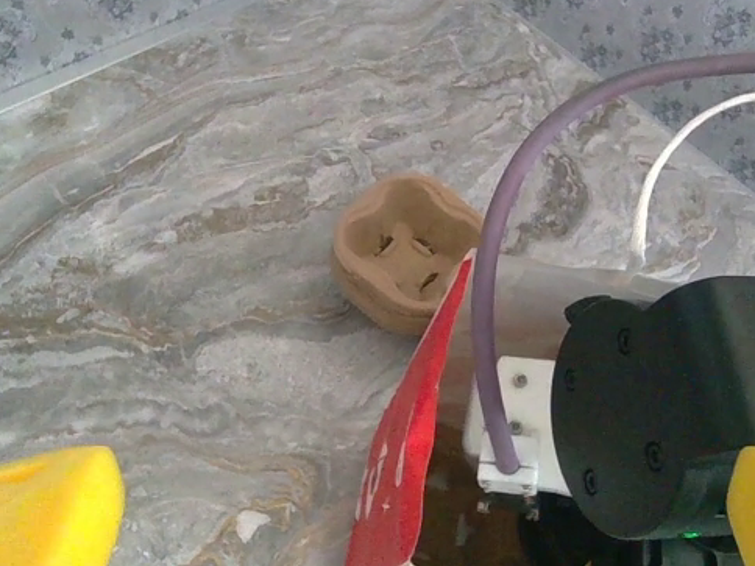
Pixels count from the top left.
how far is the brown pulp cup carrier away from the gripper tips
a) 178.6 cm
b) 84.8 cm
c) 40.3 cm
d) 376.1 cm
c
